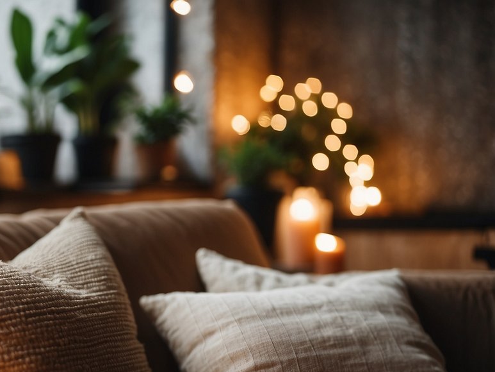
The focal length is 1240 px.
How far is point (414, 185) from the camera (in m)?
3.076
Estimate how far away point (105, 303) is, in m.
1.561
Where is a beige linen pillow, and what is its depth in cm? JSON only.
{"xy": [308, 361], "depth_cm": 164.8}
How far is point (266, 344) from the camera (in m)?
1.650
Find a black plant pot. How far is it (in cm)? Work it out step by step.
Location: (259, 208)
Edge pixels: (244, 186), (273, 248)
Apparent span = √((273 - 244)² + (248 - 186)²) = 68 px
Real span ≈ 15.5 cm
Depth = focal length × real span / apparent span = 1240 × 15.5 / 68 = 282.6 cm
